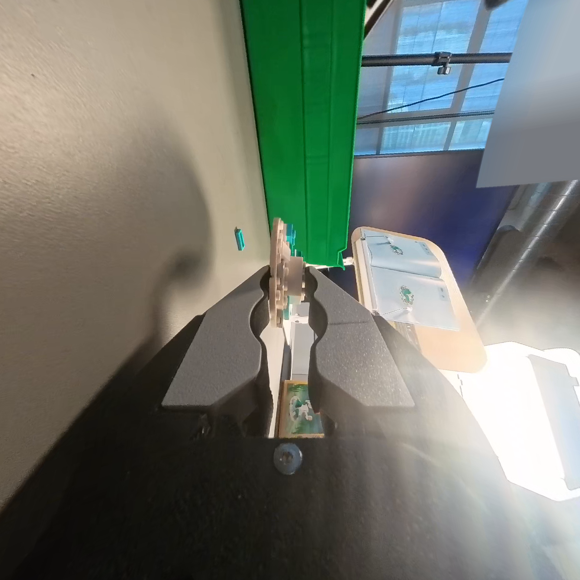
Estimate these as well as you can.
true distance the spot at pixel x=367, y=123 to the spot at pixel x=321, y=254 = 105.8in
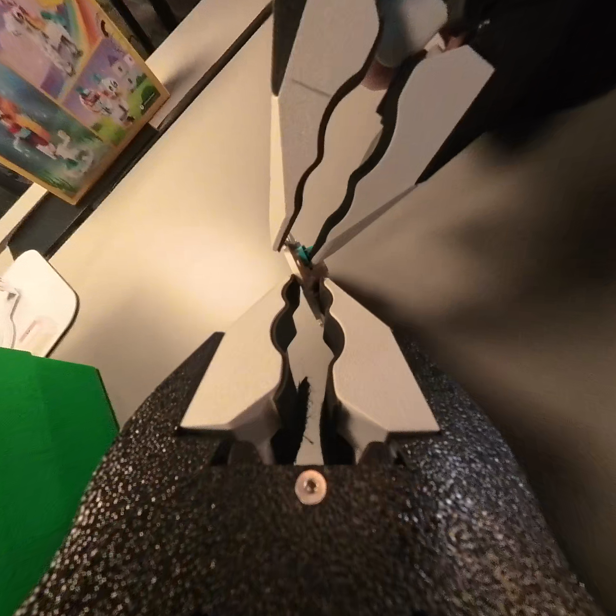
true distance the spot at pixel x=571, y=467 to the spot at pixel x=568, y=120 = 8.4in
